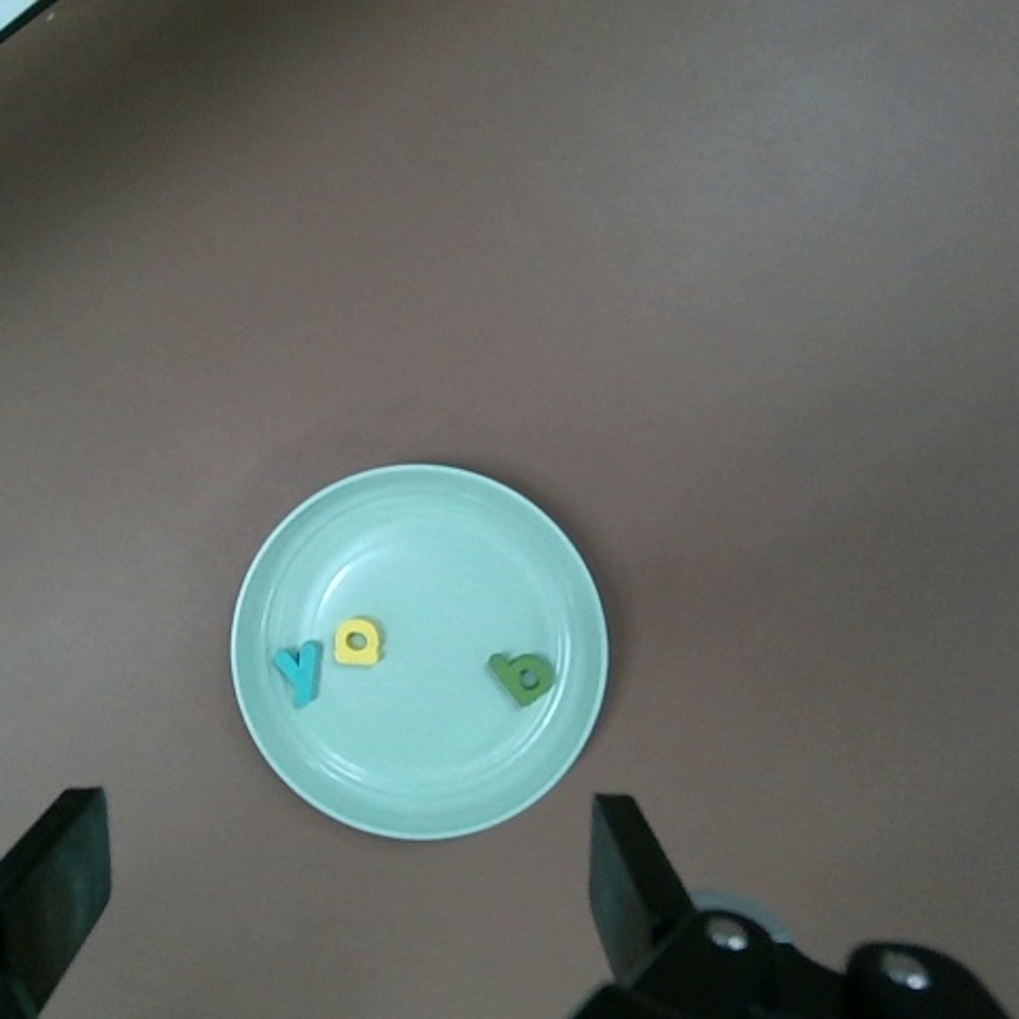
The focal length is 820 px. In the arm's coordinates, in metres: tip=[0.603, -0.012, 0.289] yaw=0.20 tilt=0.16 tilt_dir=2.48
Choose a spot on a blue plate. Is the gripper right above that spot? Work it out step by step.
Blue plate: pixel (412, 744)
Where the gripper would land: (440, 622)
Gap right in the image ~ -0.017 m
Gap up in the image ~ -0.067 m
Image right, in the arm's axes = (cos(yaw), sin(yaw)) = (cos(0.20), sin(0.20)) = (0.980, 0.199)
Image up, in the arm's axes = (-sin(yaw), cos(yaw)) = (-0.199, 0.980)
Move = gap right * image right + gap up * image up = -0.017 * (0.980, 0.199) + (-0.067) * (-0.199, 0.980) = (-0.003, -0.069) m
Goal = tip + move = (0.603, -0.012) + (-0.003, -0.069) = (0.600, -0.081) m
Distance to move = sqrt((-0.003)**2 + (-0.069)**2) = 0.069 m
Lined up (within 0.02 m)? 0.069 >= 0.02, so no
